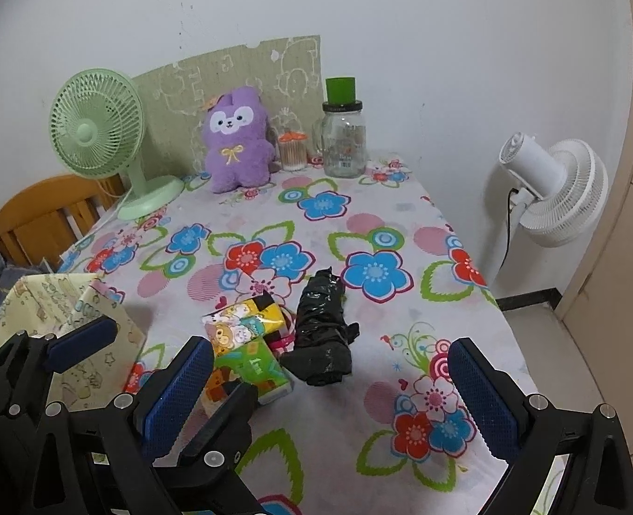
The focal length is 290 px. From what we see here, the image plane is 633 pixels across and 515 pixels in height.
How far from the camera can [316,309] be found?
0.24 m

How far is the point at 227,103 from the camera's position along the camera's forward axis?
0.50 meters

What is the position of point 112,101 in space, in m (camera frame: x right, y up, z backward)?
(-0.343, 0.256, -0.334)

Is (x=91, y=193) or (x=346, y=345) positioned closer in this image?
(x=346, y=345)

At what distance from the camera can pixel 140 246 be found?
0.42 metres

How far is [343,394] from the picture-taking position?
0.21 metres

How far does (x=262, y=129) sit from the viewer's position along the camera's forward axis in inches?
20.20

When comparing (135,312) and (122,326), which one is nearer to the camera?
(122,326)

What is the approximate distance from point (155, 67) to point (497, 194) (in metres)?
0.94

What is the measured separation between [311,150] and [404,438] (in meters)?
0.58

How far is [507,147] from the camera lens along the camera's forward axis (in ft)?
1.69

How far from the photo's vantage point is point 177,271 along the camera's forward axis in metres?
0.35

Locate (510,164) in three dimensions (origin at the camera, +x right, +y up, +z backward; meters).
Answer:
(0.418, 0.203, -0.496)

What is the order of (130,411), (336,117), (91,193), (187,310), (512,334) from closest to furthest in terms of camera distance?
(130,411) < (512,334) < (187,310) < (336,117) < (91,193)

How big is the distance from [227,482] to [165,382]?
0.129ft

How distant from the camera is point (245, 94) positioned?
20.04 inches

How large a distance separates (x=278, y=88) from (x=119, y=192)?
49.0 centimetres

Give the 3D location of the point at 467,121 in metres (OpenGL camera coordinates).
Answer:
(0.361, 0.330, -0.570)

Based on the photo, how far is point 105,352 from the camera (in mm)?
200

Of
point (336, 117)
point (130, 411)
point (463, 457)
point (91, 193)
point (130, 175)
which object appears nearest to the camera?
point (130, 411)

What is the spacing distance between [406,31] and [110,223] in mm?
751

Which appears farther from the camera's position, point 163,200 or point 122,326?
point 163,200

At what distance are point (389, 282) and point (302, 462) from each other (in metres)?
0.20
